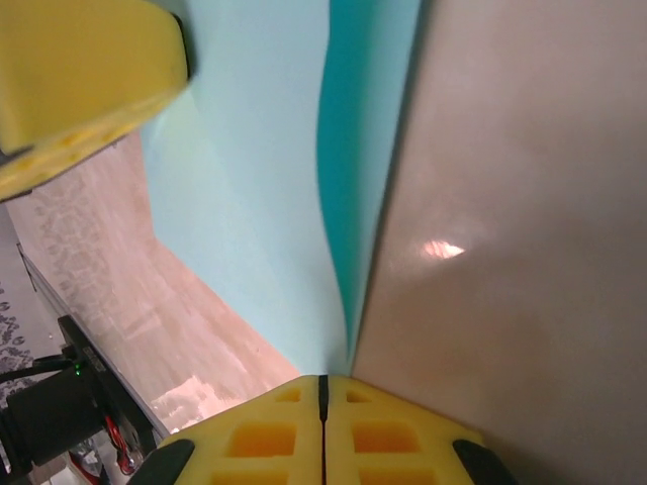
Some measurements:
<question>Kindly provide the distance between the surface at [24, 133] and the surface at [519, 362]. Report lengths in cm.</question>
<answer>9</answer>
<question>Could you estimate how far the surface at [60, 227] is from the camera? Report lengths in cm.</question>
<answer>28</answer>
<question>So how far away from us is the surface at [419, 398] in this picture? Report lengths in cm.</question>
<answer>8</answer>
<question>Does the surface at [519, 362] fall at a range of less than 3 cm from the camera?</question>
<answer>No.</answer>
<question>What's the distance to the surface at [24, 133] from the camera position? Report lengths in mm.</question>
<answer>67</answer>
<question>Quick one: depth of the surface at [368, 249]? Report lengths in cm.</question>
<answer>7</answer>
